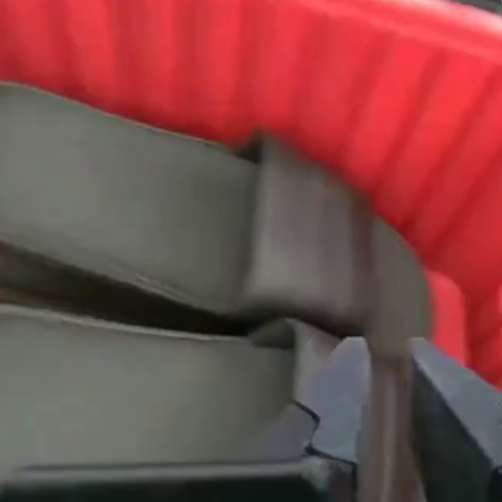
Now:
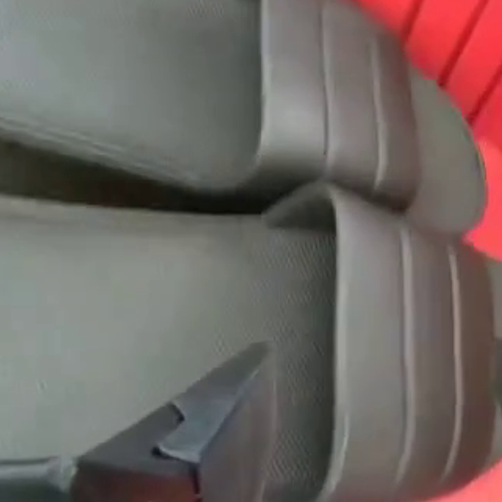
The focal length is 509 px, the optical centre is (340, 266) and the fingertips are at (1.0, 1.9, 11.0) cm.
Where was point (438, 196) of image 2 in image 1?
[394, 322]
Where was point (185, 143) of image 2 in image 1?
[194, 277]
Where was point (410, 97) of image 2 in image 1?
[370, 249]
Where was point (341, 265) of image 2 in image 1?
[298, 381]
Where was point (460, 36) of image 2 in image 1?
[418, 198]
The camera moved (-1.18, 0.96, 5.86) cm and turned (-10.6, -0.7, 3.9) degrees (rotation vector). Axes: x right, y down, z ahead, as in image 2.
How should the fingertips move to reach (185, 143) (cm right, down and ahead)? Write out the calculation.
In image 1: (194, 277)
Lens distortion: small
Corrected for the turn = (194, 277) rotated by (10.6, 0.7, -3.9) degrees = (197, 192)
Shift in y = 192 - 143 = 49 px
Pixels from centre = 192 - 266 = -74 px
Depth = (focal length * move down - pixels from centre * move ahead) / shift = (509 * 0.96 - (-74) * 5.86) / 49 = (488.64 - (-433.64)) / 49 = 922.28 / 49 = 18.8 cm
Right of the camera = (x - centre x) * depth / focal length = (185 - 340) * 18.8 / 509 = -5.7 cm
Down from the camera = (y - centre y) * depth / focal length = (143 - 266) * 18.8 / 509 = -4.5 cm
Offset = (right, down, depth) - fingertips = (-5.7, -4.5, 18.8) - (1.0, 1.9, 11.0) = (-6.7, -6.4, 7.8) cm
Between the fingers? no
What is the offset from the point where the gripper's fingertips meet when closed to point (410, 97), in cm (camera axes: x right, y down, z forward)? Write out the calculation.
In image 1: (370, 249)
Lens distortion: small
Corrected for the turn = (370, 249) rotated by (10.6, 0.7, -3.9) degrees = (373, 151)
Shift in y = 151 - 97 = 54 px
Pixels from centre = 151 - 266 = -115 px
Depth = (focal length * move down - pixels from centre * move ahead) / shift = (509 * 0.96 - (-115) * 5.86) / 54 = (488.64 - (-673.9)) / 54 = 1162.54 / 54 = 21.5 cm
Right of the camera = (x - centre x) * depth / focal length = (410 - 340) * 21.5 / 509 = 3.0 cm
Down from the camera = (y - centre y) * depth / focal length = (97 - 266) * 21.5 / 509 = -7.1 cm
Offset = (right, down, depth) - fingertips = (3.0, -7.1, 21.5) - (1.0, 1.9, 11.0) = (2.0, -9.0, 10.5) cm
Between the fingers? no
